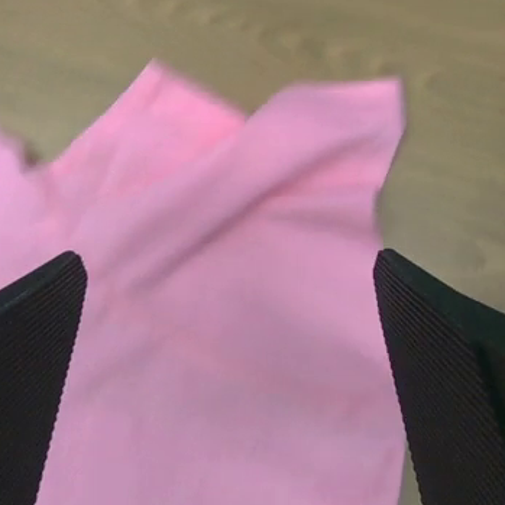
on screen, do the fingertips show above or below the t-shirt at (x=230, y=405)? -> above
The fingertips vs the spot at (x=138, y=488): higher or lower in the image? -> higher
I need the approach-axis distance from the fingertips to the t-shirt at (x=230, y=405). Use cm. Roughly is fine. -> 1 centimetre
